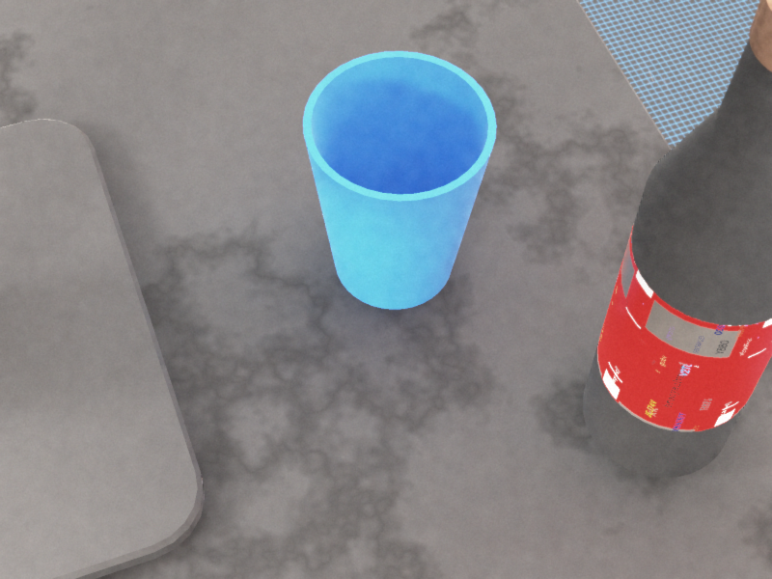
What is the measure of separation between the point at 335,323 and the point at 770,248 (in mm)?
212

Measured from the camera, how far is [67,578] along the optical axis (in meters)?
0.495

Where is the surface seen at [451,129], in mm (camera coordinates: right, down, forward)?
(26, -64, 544)

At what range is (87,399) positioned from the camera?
21.03 inches

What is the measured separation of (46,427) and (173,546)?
0.231 ft

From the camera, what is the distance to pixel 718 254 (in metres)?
0.411

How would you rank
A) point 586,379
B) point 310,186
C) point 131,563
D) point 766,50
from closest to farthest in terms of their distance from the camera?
point 766,50 → point 131,563 → point 586,379 → point 310,186

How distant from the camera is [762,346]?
0.454 meters

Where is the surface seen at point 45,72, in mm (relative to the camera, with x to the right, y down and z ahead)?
(-161, -102, 639)

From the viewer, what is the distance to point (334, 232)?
536 mm

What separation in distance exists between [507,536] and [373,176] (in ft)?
0.532

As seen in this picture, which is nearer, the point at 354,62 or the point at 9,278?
the point at 354,62

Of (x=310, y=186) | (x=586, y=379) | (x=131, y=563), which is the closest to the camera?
(x=131, y=563)

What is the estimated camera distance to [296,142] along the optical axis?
61.9 centimetres

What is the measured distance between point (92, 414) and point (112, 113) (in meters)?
0.162

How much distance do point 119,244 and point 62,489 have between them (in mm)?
114

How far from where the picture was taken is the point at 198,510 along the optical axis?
1.678 ft

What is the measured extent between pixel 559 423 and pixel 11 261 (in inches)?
9.37

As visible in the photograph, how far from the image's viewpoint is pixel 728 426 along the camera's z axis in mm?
508

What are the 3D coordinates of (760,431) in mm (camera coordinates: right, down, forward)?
(151, 57, 544)

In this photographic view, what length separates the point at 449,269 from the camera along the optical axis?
1.855 ft

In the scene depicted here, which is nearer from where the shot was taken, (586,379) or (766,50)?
(766,50)
